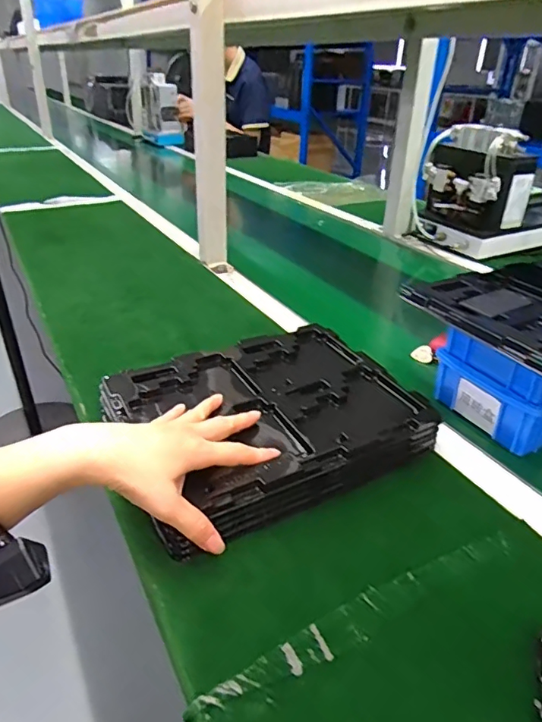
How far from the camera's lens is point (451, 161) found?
1.068 meters

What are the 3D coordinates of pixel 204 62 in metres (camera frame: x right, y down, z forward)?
(-0.103, -0.463, 0.791)

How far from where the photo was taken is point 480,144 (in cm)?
101.5

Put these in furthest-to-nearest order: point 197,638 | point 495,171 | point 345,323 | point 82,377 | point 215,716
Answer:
1. point 345,323
2. point 495,171
3. point 82,377
4. point 197,638
5. point 215,716

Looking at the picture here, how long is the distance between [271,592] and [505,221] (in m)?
0.899

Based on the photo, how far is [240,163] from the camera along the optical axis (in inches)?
83.04

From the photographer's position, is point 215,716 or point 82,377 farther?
point 82,377

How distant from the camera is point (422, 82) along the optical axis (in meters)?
1.019

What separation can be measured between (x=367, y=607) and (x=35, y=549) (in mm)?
230

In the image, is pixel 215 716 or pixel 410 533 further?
pixel 410 533

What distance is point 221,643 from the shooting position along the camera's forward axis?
1.114 ft

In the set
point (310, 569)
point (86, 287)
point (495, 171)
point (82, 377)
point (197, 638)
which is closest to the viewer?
point (197, 638)

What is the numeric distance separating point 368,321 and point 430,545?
87.7 cm

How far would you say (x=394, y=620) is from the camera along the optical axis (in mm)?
354

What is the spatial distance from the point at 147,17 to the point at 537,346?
121.5 centimetres

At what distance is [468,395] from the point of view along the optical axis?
0.551 metres

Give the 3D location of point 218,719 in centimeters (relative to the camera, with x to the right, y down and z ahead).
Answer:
(-3.1, 20.9, 29.8)

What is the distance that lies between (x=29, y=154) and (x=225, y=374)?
5.577 feet

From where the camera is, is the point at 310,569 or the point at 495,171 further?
the point at 495,171

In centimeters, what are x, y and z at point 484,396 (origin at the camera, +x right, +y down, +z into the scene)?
(22.4, 3.7, 53.5)

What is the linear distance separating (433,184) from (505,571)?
91.3 cm

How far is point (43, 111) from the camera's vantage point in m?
2.178

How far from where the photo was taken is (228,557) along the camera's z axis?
1.283 ft
